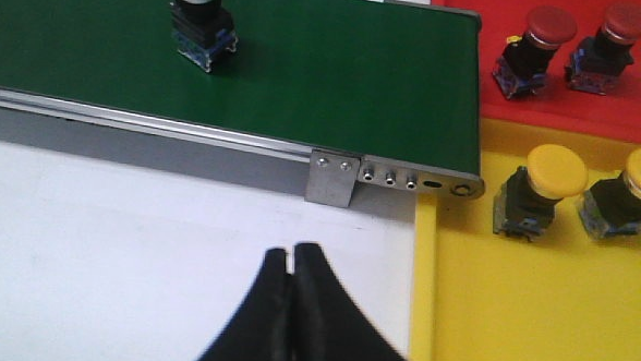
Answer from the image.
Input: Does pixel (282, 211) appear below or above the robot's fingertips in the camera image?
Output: above
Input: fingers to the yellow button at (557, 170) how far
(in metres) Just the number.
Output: 0.276
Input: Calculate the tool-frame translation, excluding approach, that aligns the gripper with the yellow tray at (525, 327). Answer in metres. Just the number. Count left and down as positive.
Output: [-0.152, 0.169]
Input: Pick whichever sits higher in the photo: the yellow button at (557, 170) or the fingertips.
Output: the yellow button at (557, 170)
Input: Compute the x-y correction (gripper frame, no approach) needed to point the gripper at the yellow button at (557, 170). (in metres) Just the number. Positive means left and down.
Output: [-0.163, 0.065]
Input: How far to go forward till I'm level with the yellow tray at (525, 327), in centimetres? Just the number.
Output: 19.4
